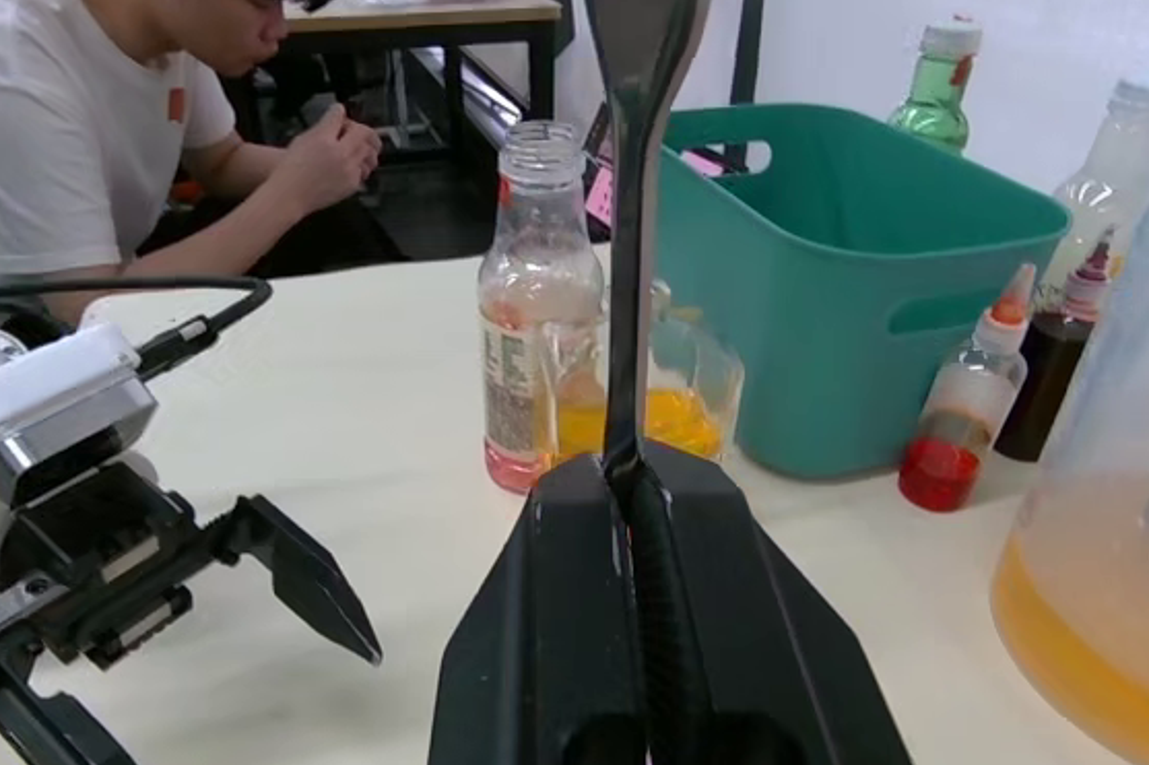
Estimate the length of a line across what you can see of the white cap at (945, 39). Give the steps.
True size ≈ 4.1 cm
Edge pixels: (923, 39), (980, 39)
Size in pixels = 980 - 923 = 57 px
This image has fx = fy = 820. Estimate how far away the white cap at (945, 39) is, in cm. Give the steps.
Distance from the camera = focal length * true size / size in pixels = 820 * 4.1 / 57 = 59.0 cm
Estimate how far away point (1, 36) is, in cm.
76.9
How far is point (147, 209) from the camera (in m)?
0.986
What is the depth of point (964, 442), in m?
0.454
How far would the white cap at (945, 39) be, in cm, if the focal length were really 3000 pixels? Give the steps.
Distance from the camera = focal length * true size / size in pixels = 3000 * 4.1 / 57 = 215.8 cm
